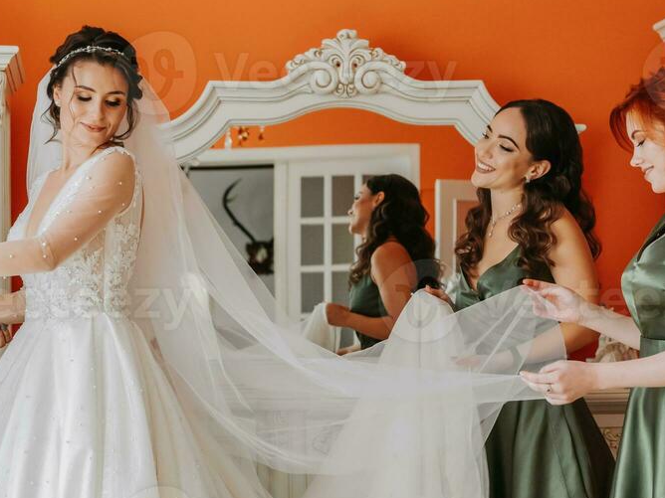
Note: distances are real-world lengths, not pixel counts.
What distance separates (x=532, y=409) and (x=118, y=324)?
1052 millimetres

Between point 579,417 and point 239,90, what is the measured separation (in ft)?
4.86

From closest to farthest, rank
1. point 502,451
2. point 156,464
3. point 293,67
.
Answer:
point 156,464, point 502,451, point 293,67

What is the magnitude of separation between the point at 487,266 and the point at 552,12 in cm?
130

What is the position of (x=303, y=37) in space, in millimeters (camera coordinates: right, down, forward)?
(-103, -711, 3862)

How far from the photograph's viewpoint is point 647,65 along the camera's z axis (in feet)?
13.0

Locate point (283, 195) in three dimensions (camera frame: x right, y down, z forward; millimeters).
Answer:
(-157, -168, 3563)

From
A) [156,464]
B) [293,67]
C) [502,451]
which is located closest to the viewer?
[156,464]

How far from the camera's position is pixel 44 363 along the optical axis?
2.44 meters

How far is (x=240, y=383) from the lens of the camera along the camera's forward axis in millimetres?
2659

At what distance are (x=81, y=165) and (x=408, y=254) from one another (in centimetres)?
129

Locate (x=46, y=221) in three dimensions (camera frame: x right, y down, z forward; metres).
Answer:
(-0.64, -0.06, 2.50)

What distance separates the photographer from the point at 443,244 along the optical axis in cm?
355

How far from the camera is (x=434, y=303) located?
284cm

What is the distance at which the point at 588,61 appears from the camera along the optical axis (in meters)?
3.98

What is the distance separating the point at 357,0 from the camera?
12.8ft

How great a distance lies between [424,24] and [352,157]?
0.62 metres

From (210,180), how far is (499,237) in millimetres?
978

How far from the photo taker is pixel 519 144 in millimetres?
3070

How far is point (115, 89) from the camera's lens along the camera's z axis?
264 centimetres

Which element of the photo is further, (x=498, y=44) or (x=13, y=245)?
(x=498, y=44)

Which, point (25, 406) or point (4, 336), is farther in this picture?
point (4, 336)
